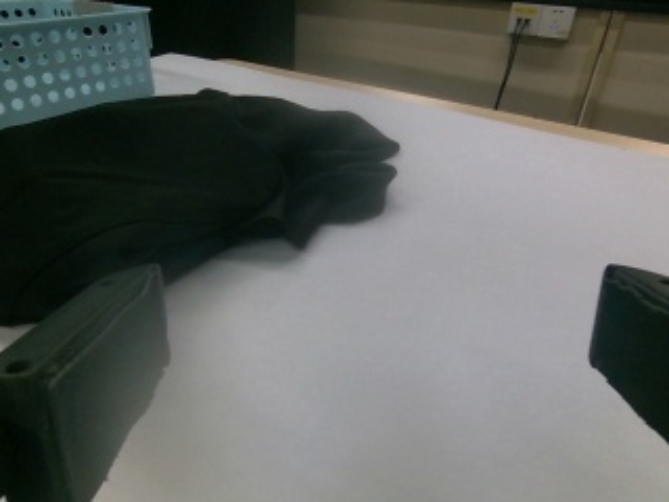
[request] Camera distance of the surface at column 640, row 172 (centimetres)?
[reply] About 34.1 centimetres
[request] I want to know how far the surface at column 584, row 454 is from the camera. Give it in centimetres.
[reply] About 15.2 centimetres
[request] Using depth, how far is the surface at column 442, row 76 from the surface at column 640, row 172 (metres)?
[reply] About 1.280 metres
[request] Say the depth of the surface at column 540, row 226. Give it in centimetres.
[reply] About 27.3 centimetres
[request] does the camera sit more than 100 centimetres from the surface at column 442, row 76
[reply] Yes
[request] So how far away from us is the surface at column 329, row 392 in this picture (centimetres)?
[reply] About 17.2 centimetres
